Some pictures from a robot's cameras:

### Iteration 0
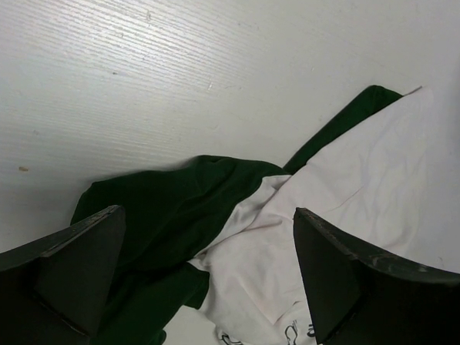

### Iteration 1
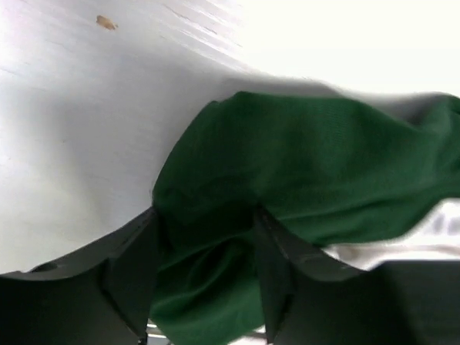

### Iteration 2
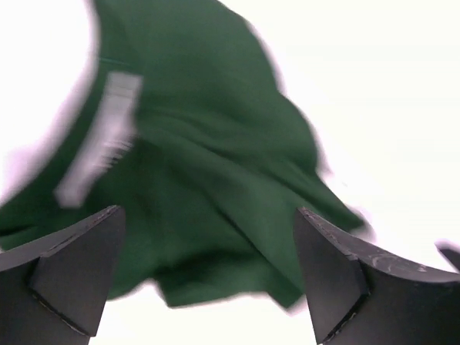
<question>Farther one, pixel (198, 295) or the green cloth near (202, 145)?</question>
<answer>Pixel (198, 295).</answer>
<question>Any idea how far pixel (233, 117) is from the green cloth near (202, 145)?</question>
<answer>3.3 centimetres.</answer>
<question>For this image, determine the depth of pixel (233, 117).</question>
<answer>23.7 centimetres.</answer>
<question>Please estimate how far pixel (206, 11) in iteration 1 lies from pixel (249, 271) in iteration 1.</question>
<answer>12.5 centimetres.</answer>
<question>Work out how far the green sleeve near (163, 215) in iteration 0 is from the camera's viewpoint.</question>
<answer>24.2 centimetres.</answer>
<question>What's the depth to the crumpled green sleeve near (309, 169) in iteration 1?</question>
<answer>13.5 centimetres.</answer>
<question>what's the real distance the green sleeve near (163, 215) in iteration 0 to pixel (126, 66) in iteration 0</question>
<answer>12.2 centimetres.</answer>
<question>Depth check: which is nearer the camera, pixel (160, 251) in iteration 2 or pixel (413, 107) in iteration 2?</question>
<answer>Pixel (160, 251) in iteration 2.</answer>
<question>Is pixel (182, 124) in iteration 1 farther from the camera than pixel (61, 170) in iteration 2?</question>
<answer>No.</answer>
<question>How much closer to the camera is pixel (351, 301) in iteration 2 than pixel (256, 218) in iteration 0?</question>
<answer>20.6 centimetres.</answer>
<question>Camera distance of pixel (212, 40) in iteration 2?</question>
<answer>21.1 centimetres.</answer>
